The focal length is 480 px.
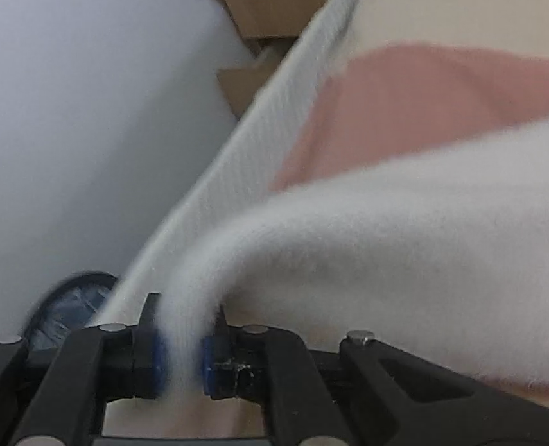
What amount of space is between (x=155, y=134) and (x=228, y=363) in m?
0.882

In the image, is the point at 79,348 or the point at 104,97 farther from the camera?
the point at 104,97

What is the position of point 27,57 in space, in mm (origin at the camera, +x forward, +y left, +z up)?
(656, 383, 262)

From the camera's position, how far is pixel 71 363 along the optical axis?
0.280 ft

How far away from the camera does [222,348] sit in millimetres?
108

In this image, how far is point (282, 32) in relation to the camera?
1019mm

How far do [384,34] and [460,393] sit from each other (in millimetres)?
310

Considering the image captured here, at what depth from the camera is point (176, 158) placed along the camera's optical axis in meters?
0.998

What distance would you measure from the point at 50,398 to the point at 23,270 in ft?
2.530

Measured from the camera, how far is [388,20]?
1.131 ft

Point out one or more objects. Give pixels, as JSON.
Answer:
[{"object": "white sleeve", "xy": [408, 278]}]

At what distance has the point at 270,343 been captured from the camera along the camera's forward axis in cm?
10.5

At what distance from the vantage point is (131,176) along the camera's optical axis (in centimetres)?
90.2

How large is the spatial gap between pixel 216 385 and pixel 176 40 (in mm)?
937

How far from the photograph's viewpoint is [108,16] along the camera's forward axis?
0.771 meters

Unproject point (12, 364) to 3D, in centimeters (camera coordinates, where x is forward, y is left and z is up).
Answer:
(8.2, 5.0, -2.9)

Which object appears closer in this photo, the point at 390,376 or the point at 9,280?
the point at 390,376

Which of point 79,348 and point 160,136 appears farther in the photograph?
point 160,136
